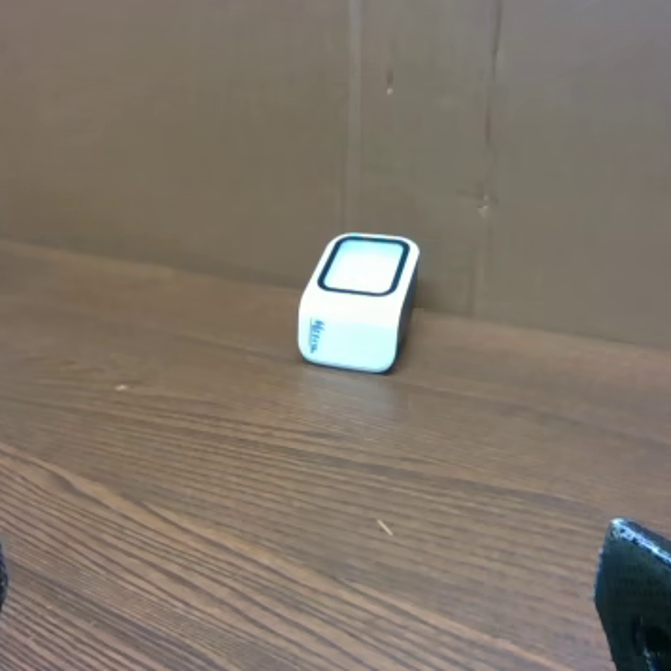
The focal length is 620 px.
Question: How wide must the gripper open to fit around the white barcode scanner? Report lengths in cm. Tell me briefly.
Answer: The width across the white barcode scanner works out to 9.2 cm.

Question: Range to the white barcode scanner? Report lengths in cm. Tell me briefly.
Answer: From the viewpoint of this photo, the white barcode scanner is 52.1 cm away.

